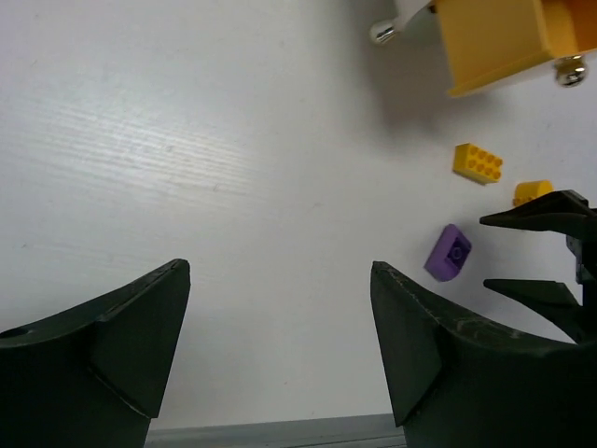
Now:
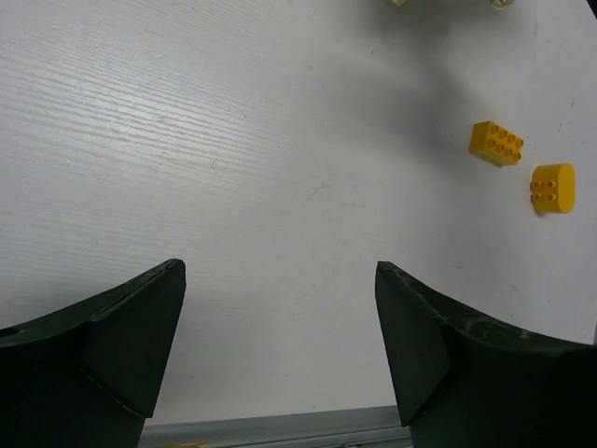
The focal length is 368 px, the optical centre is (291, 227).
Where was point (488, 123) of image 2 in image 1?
[468, 145]
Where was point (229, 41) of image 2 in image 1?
[229, 79]
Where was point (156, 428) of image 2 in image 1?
[162, 434]
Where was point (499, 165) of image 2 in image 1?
[482, 183]
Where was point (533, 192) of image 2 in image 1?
[515, 207]
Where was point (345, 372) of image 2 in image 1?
[342, 381]
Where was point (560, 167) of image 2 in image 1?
[539, 184]
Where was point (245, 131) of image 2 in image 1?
[244, 157]
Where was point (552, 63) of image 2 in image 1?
[526, 90]
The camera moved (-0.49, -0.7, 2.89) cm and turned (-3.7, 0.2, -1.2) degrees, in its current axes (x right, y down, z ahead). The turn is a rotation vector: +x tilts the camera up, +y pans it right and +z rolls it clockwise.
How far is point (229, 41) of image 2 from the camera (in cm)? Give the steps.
In image 1: (229, 79)
Lens distortion: small
Without the rotation = (229, 79) rotated by (3.7, -0.2, 1.2) degrees = (229, 49)
Disparity in y = 49 - 41 = 8 px, too small to triangulate
Estimated depth: about 28.1 cm
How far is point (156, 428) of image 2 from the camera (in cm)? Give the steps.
In image 1: (162, 434)
Lens distortion: small
Without the rotation = (162, 434) rotated by (3.7, -0.2, 1.2) degrees = (161, 401)
Disparity in y = 401 - 428 = -27 px
Pixels from centre = 401 - 227 = 174 px
Depth = (focal length * move down - pixels from centre * move ahead) / disparity = (368 * (-0.7) - 174 * 2.89) / (-27) = (-257.6 - 502.86) / (-27) = -760.46 / (-27) = 28.2 cm
